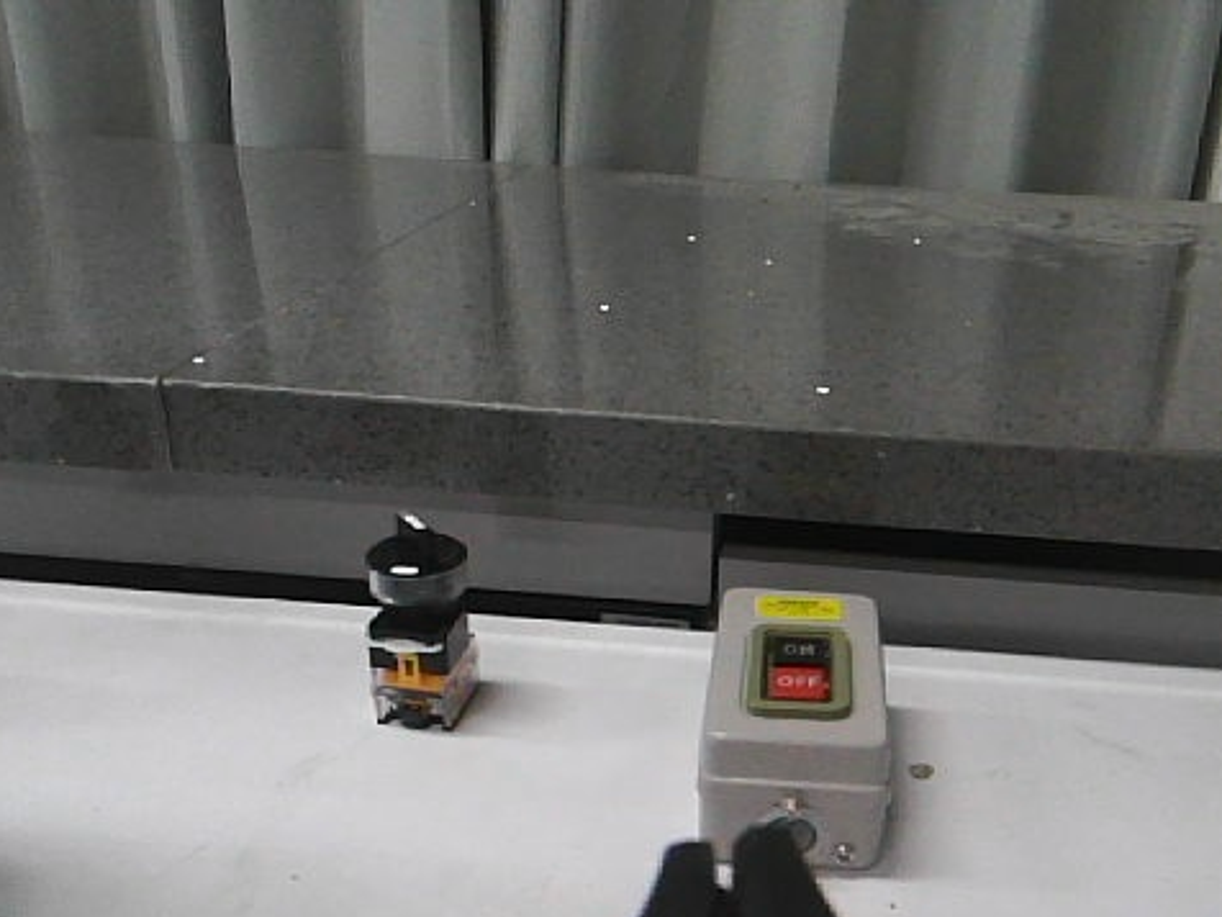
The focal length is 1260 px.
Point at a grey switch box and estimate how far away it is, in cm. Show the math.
Pixel: (797, 746)
Edge pixels: (704, 724), (886, 732)
Span in pixels = sqrt((886 - 704)**2 + (732 - 724)**2) = 182 px
Physical span ~ 5.5 cm
Distance = focal length * physical span / span in pixels = 1260 * 5.5 / 182 = 38.1 cm
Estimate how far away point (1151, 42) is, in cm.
102.0
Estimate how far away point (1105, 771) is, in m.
0.458
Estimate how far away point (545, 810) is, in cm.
42.3
